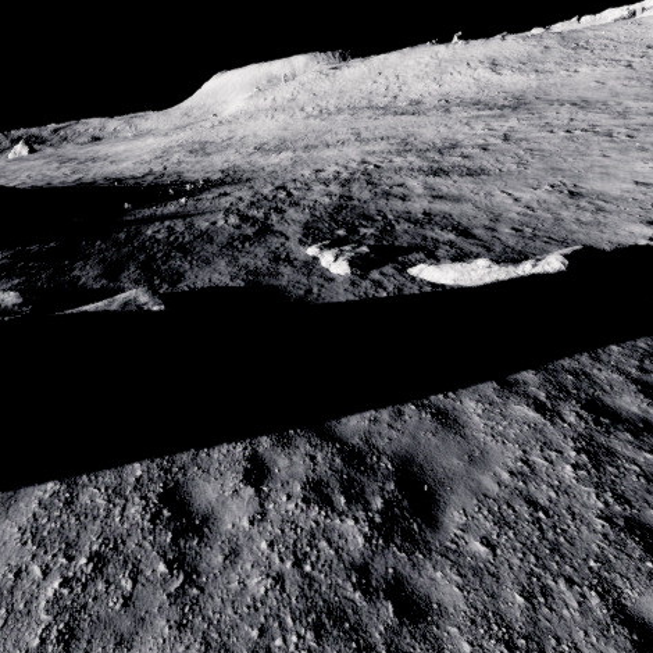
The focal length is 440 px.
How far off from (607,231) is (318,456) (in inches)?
484

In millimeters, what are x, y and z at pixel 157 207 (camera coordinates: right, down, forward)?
(-7846, -5393, 20678)

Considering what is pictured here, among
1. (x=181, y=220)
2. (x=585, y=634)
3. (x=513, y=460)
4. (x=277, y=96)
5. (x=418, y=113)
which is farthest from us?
(x=277, y=96)

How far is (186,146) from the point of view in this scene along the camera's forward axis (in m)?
62.5

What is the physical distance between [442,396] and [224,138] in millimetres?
62249

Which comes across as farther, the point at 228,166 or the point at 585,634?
the point at 228,166

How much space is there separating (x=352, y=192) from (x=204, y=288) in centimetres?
1217

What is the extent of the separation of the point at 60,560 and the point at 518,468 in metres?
5.31

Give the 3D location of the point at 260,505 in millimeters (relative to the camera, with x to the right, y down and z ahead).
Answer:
(-778, 2092, 4967)

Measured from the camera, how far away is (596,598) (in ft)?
13.1

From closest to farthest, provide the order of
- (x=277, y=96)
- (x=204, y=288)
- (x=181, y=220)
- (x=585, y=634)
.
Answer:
(x=585, y=634) → (x=204, y=288) → (x=181, y=220) → (x=277, y=96)

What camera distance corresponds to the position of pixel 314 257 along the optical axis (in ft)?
42.8

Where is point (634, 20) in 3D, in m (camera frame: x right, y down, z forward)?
(38.75, -38.40, 63.35)

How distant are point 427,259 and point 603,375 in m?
6.12

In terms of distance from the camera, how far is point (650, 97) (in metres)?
35.2

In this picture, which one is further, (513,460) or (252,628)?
(513,460)

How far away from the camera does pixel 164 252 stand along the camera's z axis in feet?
47.7

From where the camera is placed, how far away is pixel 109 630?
3.69m

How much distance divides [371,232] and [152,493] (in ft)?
38.9

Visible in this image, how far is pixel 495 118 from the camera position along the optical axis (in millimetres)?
36791

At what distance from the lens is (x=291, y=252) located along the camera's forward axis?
13.8 meters

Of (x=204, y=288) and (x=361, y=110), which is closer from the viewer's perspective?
(x=204, y=288)

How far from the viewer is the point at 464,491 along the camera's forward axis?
512 centimetres
